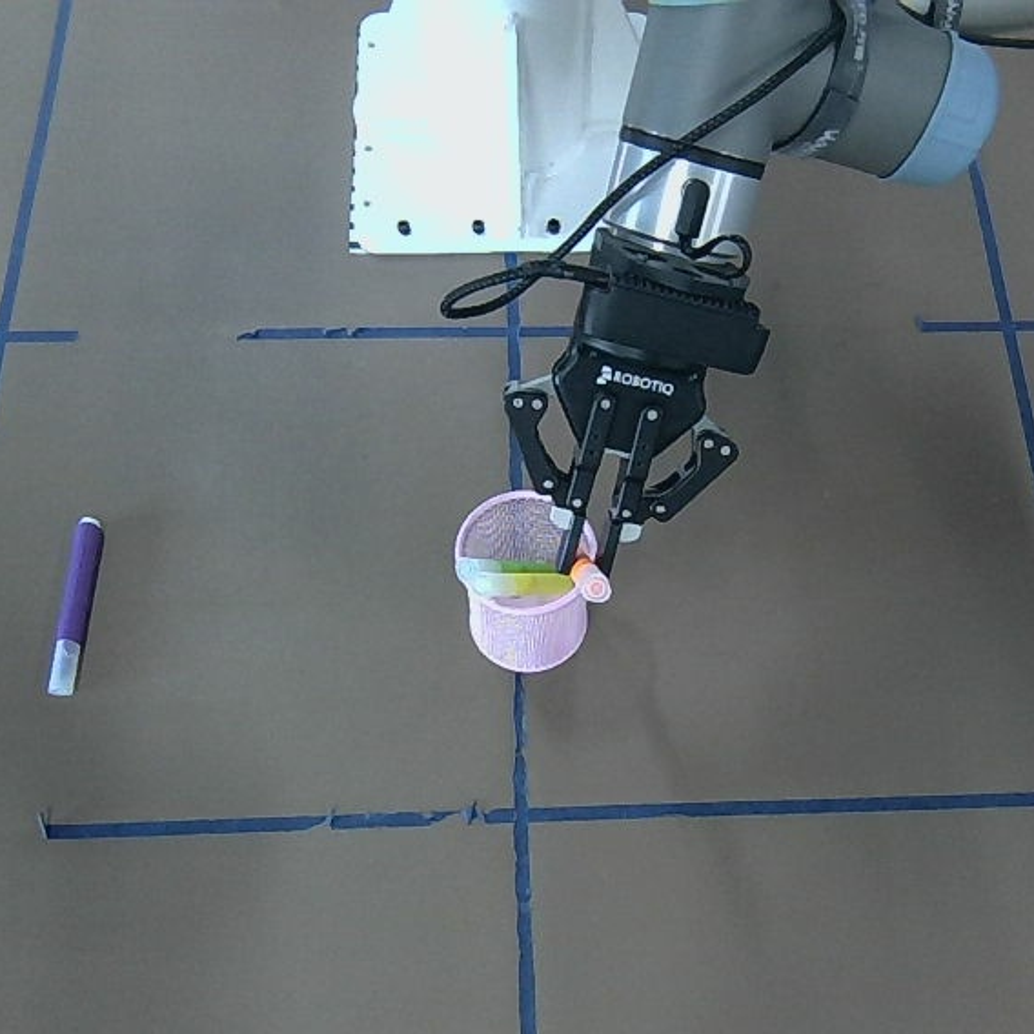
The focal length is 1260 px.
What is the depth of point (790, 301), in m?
1.019
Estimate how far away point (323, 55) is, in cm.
111.7
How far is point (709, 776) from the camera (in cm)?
85.1
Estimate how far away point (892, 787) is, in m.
0.852
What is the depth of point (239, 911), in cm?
80.2
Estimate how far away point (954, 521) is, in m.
0.941
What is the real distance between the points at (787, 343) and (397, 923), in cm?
54.6
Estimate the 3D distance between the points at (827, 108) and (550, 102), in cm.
43.3
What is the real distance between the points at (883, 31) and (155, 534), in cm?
59.3
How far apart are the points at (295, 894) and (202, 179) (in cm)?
61.7
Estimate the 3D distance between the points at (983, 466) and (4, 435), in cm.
73.5
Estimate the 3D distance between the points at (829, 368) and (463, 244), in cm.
31.1
